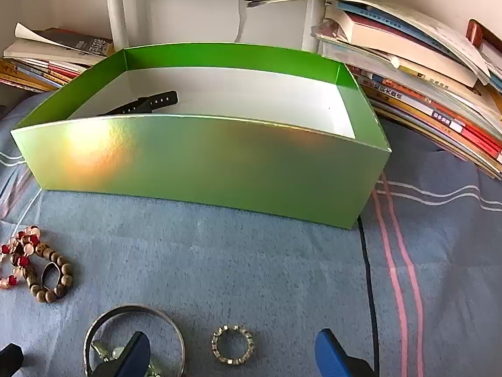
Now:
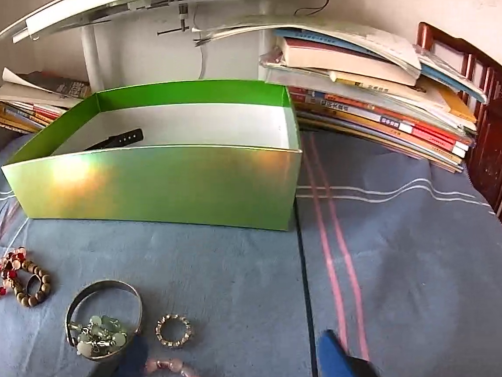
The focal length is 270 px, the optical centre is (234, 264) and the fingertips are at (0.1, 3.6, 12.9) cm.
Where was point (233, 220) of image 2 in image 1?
[292, 211]
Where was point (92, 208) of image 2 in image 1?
[120, 182]
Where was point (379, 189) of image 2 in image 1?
[433, 190]
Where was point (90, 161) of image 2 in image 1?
[117, 128]
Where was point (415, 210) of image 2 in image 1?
[468, 220]
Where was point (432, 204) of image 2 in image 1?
[480, 215]
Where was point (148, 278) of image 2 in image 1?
[196, 277]
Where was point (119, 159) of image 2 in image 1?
[152, 127]
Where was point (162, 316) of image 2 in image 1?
[218, 327]
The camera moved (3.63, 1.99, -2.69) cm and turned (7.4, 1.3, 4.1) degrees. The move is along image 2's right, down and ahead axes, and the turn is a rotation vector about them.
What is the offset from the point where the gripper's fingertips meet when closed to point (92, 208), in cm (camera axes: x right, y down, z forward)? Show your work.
Same point in image 1: (120, 182)
Lens distortion: too large to triangulate
Estimated depth ≈ 21.2 cm
Right of the camera ≈ -12.6 cm
Down from the camera ≈ -4.9 cm
Offset = (right, down, depth) - fingertips = (-12.6, -4.9, 21.2) - (0.1, 3.6, 12.9) = (-12.7, -8.5, 8.3) cm
Would the fingertips close on that exact spot? no
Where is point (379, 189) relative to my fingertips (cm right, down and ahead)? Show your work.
Same point in image 1: (433, 190)
Lens distortion: too large to triangulate
Estimated depth ≈ 25.0 cm
Right of the camera ≈ 15.5 cm
Down from the camera ≈ -8.0 cm
Offset = (right, down, depth) - fingertips = (15.5, -8.0, 25.0) - (0.1, 3.6, 12.9) = (15.4, -11.6, 12.1) cm
Would the fingertips close on that exact spot? no
